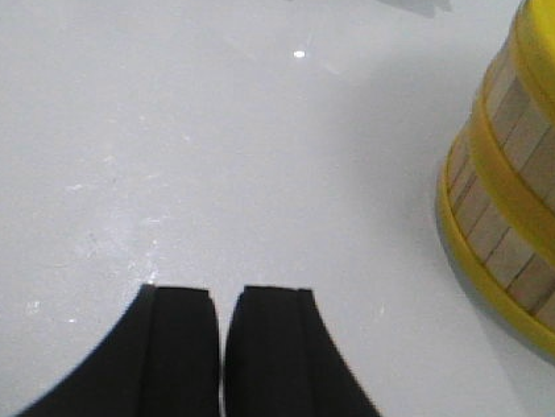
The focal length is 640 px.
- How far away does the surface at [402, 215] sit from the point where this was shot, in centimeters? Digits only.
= 40.7
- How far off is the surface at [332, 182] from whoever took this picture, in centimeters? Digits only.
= 41.6
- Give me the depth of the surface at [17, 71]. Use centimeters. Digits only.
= 43.8
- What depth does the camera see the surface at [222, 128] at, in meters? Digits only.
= 0.433
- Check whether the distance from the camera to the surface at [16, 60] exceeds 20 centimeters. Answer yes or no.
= yes
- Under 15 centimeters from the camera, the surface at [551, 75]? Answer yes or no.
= no
